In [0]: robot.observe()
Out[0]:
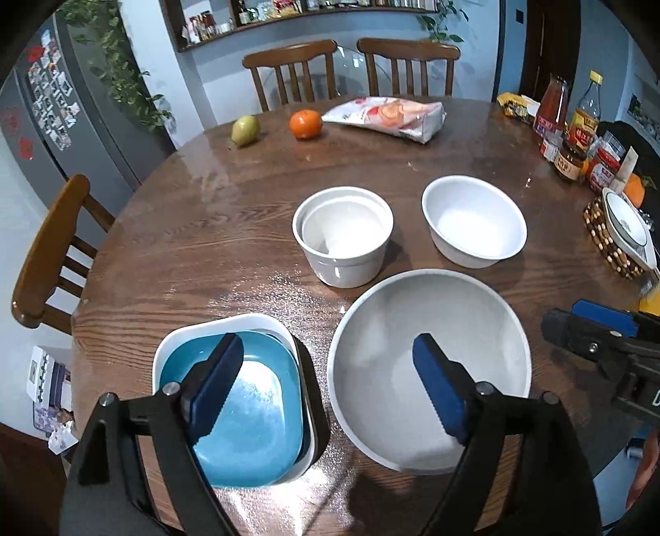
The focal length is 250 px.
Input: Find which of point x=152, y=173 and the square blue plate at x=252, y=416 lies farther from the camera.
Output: I'd go with point x=152, y=173.
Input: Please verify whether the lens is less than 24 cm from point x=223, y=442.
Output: yes
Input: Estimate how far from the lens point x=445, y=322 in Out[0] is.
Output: Roughly 19.0 cm from the viewpoint.
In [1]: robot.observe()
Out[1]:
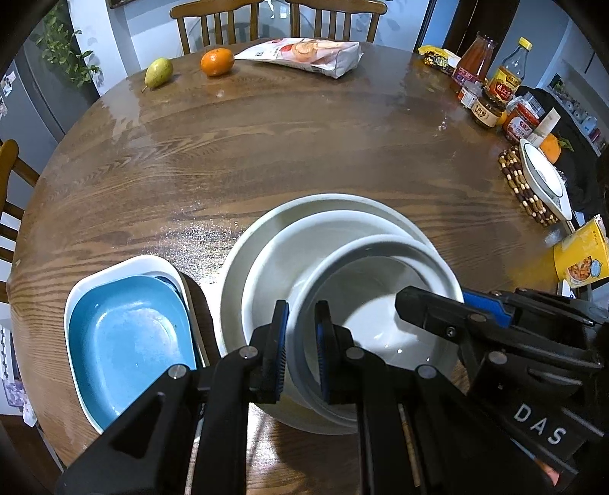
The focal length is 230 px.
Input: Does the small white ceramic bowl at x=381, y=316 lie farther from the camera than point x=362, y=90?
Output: no
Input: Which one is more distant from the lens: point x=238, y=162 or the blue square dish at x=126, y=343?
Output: Point x=238, y=162 is further away.
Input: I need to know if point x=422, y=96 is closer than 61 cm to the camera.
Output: yes
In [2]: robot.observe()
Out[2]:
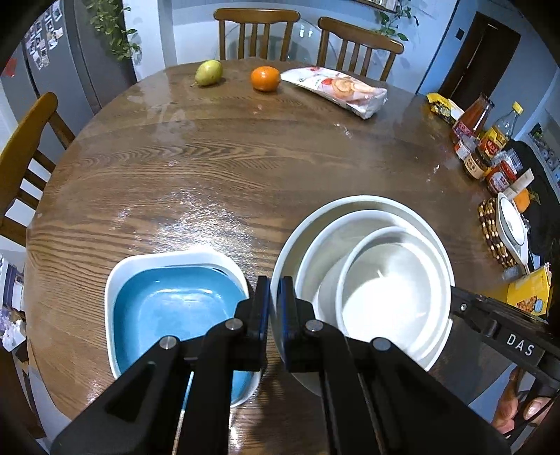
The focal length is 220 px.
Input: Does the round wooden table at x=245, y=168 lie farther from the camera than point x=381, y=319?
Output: yes
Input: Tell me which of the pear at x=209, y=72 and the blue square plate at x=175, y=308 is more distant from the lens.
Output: The pear is farther.
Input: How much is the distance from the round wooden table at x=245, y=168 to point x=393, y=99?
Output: I'd say 50.2 cm.
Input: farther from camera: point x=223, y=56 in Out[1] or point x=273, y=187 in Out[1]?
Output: Point x=223, y=56 in Out[1] is the farther one.
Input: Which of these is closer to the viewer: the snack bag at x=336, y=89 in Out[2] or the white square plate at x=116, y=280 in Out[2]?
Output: The closer one is the white square plate.
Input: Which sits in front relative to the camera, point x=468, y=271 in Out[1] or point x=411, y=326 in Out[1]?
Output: Pretty sure it's point x=411, y=326 in Out[1].
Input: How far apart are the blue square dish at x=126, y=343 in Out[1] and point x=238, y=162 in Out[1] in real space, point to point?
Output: Best guess: 20.6 cm.
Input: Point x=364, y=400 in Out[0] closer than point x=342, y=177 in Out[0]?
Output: yes
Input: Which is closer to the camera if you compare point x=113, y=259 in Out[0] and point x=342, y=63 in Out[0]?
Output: I'd say point x=113, y=259 in Out[0].
